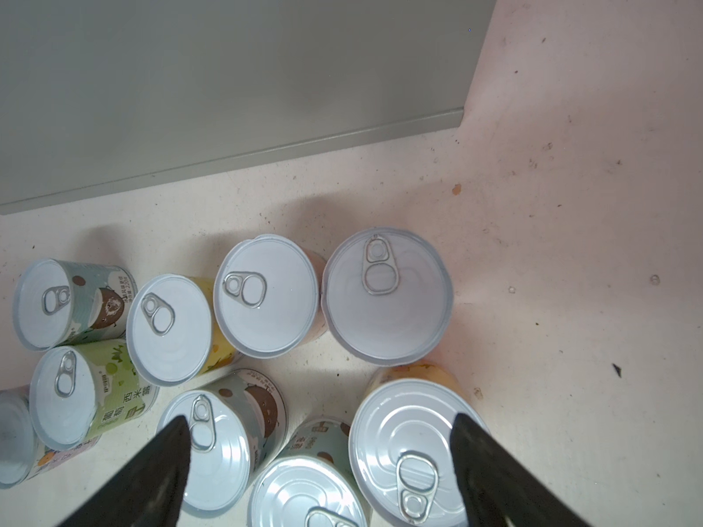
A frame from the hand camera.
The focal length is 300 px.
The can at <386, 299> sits 92 millimetres from the gripper's fingertips.
